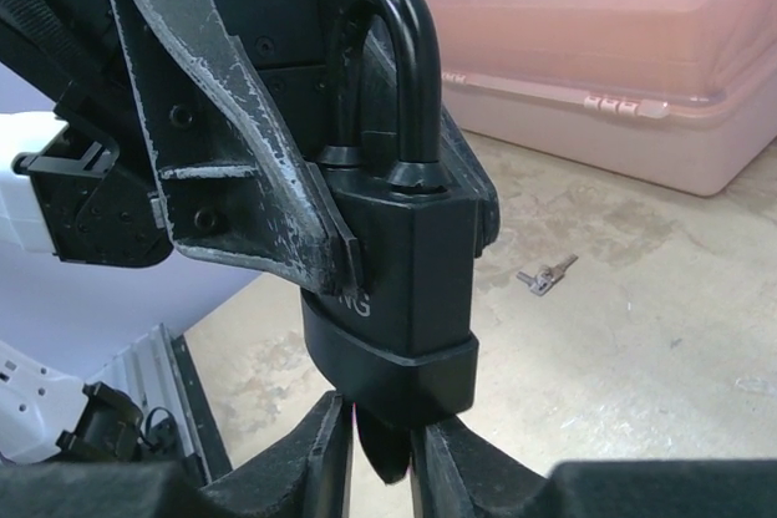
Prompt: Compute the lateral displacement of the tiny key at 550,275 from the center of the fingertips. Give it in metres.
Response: 0.168 metres to the right.

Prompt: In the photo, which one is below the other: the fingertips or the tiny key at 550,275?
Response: The fingertips.

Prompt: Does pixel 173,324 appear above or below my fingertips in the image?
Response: Above.

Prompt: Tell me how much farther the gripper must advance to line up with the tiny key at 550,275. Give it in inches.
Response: 12.5 inches.

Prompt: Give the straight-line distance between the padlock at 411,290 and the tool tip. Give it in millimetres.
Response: 57 millimetres.

